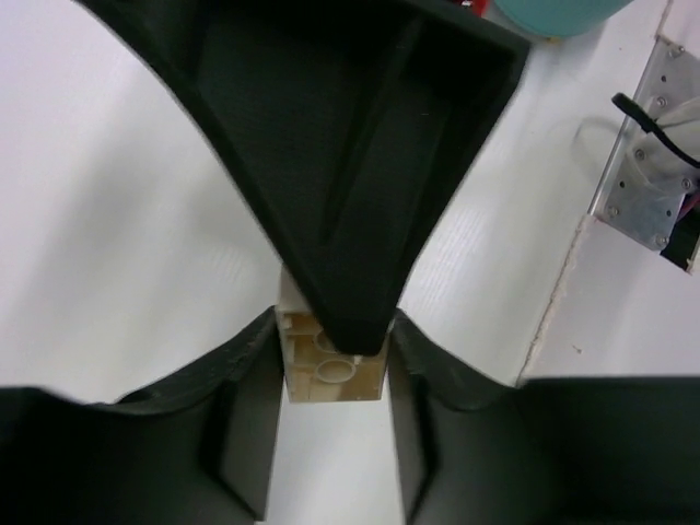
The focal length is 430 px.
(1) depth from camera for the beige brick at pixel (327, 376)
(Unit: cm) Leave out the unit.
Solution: 14.0
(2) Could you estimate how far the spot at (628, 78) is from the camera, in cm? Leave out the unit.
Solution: 42.4
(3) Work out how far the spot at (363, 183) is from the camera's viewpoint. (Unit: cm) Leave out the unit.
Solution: 9.6
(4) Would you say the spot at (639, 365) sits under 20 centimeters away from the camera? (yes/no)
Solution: No.
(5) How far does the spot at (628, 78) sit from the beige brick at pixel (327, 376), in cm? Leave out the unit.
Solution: 45.9
